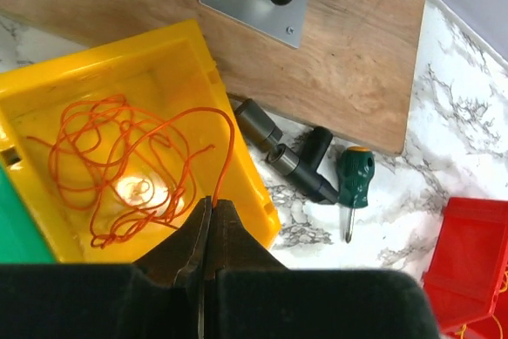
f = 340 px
Question: If this photo were placed immediately to the left of another photo, would the red bin seen at (x=464, y=283) be closer to the join than to this photo's outer edge?
Answer: Yes.

Question: To tow the red bin seen at (x=464, y=283) toward the nearer side edge of the picture, do you pull it right?
Answer: Yes.

